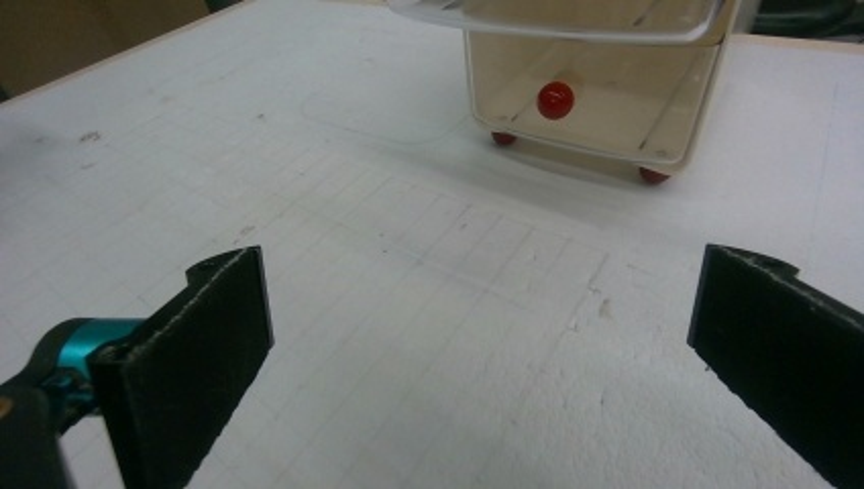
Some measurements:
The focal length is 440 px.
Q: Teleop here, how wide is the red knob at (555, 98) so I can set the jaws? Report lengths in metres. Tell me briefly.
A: For the red knob at (555, 98), the width is 0.017 metres.
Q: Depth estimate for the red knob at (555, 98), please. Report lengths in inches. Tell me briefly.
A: From the viewpoint of this photo, the red knob at (555, 98) is 8.1 inches away.
